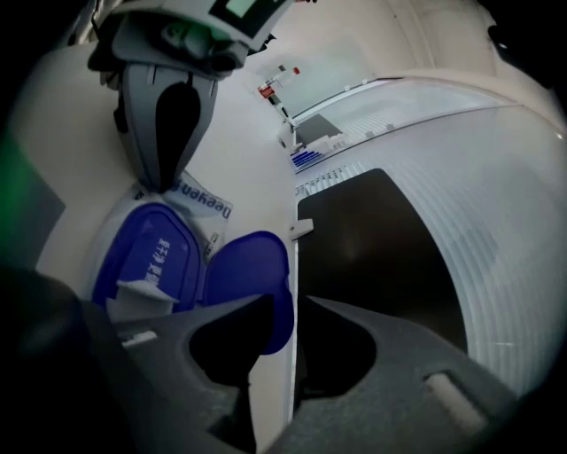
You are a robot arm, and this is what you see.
What's the camera's distance to the surface at x=200, y=237?
A) 11.5 cm
B) 59.4 cm
C) 19.9 cm
D) 34.4 cm
=> A)
What distance is there between the surface at x=200, y=237 and the round blue plastic lid at x=252, y=266?
A) 5.8 cm
B) 8.2 cm
=> A)
Camera-to-round blue plastic lid at x=252, y=266 range?
A) 12.7 cm
B) 8.1 cm
=> A)
How far does the camera sit from the surface at x=350, y=142?
A) 27.3 cm
B) 17.3 cm
C) 43.1 cm
=> C)
Depth reading at the surface at x=331, y=263?
A) 22.3 cm
B) 13.0 cm
=> A)
